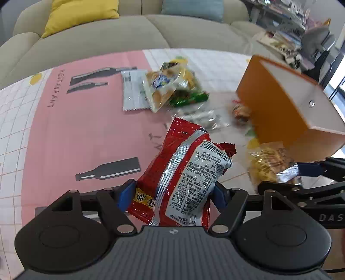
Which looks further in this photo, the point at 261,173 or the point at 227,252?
the point at 261,173

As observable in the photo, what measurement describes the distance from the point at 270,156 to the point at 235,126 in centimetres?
14.0

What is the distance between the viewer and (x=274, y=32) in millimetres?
789

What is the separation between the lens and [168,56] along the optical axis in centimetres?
43.0

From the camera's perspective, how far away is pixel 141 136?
25.5 centimetres

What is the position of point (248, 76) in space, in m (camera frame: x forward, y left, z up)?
(0.312, -0.169, 0.153)

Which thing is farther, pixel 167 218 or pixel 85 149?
pixel 85 149

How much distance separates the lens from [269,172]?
155mm

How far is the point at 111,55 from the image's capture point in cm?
40.5

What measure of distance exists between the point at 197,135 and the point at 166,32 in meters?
0.665

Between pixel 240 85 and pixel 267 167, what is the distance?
0.856 feet

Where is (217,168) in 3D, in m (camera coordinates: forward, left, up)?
(0.122, -0.034, -0.019)

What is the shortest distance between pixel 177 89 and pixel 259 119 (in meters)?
0.174

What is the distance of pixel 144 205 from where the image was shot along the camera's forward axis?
0.131 m

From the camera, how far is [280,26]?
91.9 centimetres

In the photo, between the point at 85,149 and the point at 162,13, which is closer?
the point at 85,149

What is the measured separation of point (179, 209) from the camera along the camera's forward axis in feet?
0.385

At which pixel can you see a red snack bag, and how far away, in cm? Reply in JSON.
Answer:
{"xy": [187, 170], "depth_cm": 12.1}
